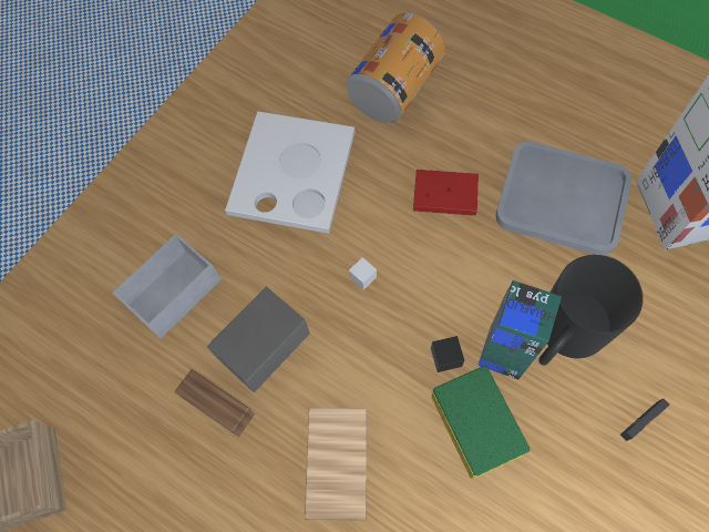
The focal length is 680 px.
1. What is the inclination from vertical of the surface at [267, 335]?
90°.
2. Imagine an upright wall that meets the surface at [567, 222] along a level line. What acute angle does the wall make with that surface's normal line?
0°.
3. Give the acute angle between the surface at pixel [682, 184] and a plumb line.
0°.
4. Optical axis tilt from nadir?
23°.
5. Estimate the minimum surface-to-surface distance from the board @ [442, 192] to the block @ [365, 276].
9 centimeters.
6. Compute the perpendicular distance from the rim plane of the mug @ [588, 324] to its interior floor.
9 centimeters.
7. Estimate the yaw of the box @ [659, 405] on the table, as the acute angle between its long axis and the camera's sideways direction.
38°.
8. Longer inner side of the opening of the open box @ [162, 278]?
8 centimeters.
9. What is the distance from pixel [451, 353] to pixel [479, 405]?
6 centimeters.
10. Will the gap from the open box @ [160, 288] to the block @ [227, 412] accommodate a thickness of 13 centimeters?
No.
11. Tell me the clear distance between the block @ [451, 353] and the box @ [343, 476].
8 centimeters.
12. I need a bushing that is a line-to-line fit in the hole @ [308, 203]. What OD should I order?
4 centimeters.
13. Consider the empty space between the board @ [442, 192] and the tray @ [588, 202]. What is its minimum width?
2 centimeters.
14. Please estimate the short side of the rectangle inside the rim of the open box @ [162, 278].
5 centimeters.
